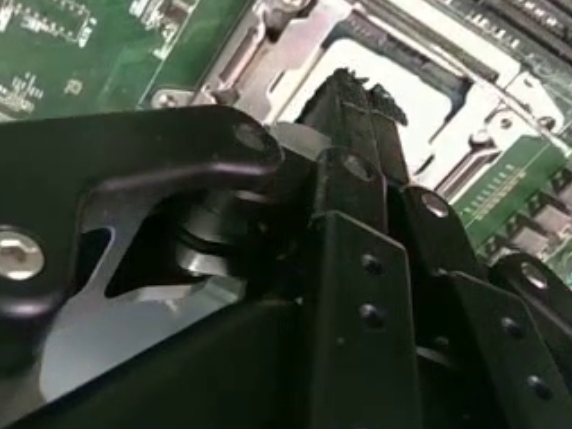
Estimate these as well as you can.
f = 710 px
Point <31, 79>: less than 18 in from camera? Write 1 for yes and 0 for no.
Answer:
1
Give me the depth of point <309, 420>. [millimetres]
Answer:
I'd say 66 mm.
